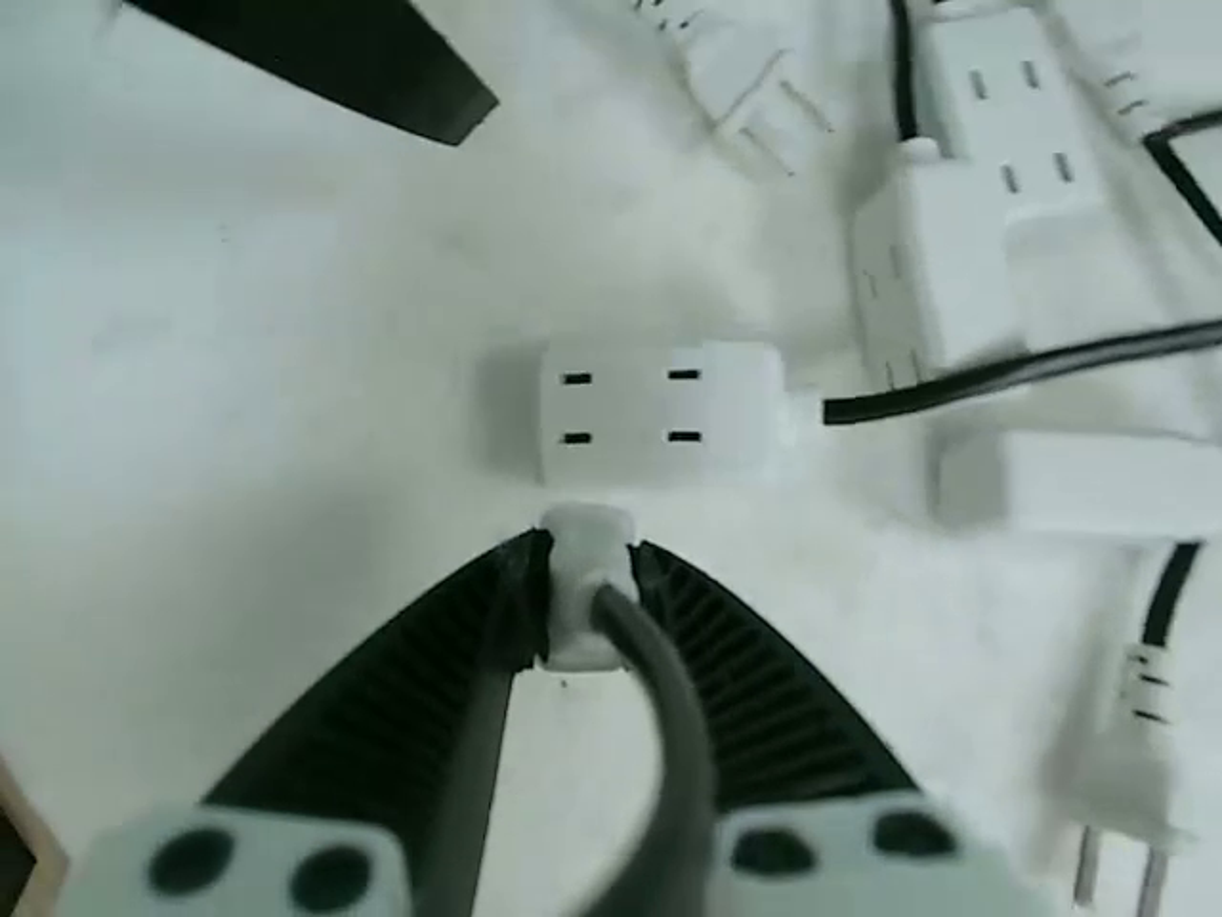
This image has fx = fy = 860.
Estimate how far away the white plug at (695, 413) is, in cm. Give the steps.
Physical size ≈ 5.0 cm
Edges: (540, 415), (785, 412)
Size in pixels = √((785 - 540)² + (415 - 412)²) = 245 px
Distance = focal length · physical size / size in pixels = 860 · 5.0 / 245 = 17.6 cm
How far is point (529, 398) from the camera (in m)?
0.202
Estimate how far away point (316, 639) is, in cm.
19.0
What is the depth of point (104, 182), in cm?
20.9
